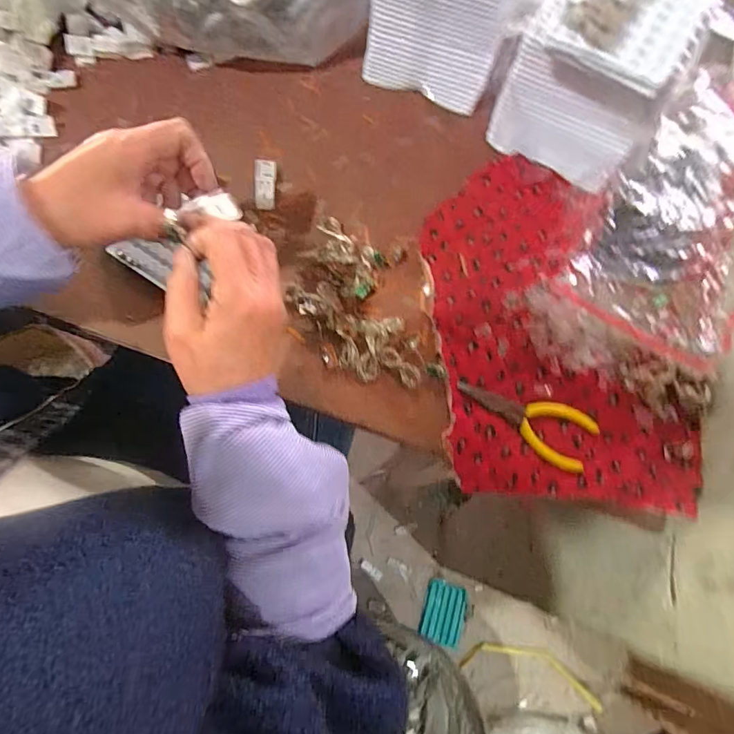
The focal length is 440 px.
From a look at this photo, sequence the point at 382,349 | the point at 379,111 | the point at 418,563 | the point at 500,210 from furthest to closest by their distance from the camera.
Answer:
1. the point at 418,563
2. the point at 379,111
3. the point at 500,210
4. the point at 382,349

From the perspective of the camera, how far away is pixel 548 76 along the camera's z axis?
0.414m

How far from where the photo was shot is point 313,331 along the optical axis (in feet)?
1.341

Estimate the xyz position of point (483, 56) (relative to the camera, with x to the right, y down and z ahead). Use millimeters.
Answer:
(113, -305, 464)

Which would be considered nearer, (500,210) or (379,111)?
(500,210)

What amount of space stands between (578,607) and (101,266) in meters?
0.613

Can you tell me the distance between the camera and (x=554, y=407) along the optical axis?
0.402 m

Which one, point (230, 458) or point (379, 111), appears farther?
point (379, 111)

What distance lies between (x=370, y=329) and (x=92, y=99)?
428mm

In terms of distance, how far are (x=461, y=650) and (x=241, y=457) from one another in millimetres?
972

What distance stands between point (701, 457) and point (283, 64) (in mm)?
569

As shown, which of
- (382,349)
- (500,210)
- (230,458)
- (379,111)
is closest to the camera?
(230,458)

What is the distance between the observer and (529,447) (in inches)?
15.31

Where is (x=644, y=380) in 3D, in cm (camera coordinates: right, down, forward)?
(24.4, 1.4, 40.8)

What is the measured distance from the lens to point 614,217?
0.459 metres

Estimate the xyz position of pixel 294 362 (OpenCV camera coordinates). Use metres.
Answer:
(-0.068, -0.003, 0.402)

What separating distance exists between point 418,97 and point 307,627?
0.535 meters

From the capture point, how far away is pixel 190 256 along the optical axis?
296mm

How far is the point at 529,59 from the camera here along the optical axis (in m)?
0.407

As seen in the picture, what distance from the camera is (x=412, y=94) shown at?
20.36 inches

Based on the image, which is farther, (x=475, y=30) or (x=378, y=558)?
(x=378, y=558)

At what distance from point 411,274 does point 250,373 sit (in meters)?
0.211

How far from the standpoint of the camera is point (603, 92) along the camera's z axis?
410 millimetres
